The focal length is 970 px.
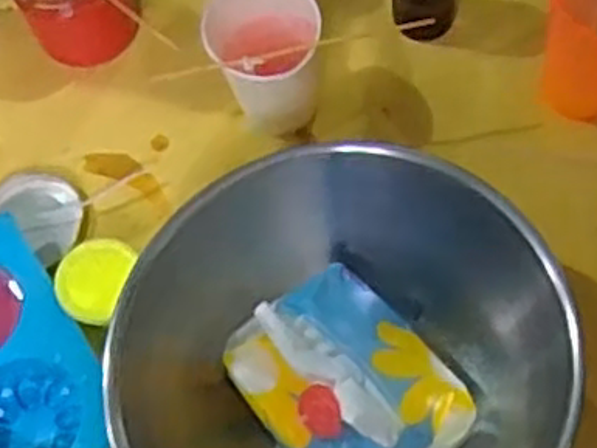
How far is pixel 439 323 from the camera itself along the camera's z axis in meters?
0.571

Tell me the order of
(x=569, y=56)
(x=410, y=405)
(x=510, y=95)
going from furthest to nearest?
1. (x=510, y=95)
2. (x=569, y=56)
3. (x=410, y=405)

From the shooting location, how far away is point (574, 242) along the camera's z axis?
584 mm

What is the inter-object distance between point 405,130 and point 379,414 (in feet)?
0.685

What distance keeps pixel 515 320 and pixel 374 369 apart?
0.082 metres

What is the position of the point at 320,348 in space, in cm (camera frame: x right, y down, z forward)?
(1.2, 6.7, 52.7)

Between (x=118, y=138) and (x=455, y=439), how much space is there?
0.982 ft

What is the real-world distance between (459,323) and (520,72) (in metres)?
0.192

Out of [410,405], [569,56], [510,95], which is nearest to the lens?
[410,405]

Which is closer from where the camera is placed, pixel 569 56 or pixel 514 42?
pixel 569 56

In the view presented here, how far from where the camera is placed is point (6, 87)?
2.217 ft

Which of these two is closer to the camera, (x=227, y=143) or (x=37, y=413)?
(x=37, y=413)

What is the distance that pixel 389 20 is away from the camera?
659 mm

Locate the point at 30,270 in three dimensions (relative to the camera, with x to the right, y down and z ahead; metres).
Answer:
(-0.158, 0.027, 0.591)

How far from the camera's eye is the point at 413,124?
0.630 m

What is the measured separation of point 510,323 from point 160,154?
10.23 inches

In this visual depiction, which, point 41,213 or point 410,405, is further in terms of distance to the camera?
point 41,213

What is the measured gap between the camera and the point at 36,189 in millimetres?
628

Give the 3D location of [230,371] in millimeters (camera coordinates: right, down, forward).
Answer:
(-38, 82, 550)

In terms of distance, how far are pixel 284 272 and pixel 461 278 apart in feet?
0.353

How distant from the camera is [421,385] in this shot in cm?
50.6

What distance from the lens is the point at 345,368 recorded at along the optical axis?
1.710 feet

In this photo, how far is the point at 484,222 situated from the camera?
516 millimetres
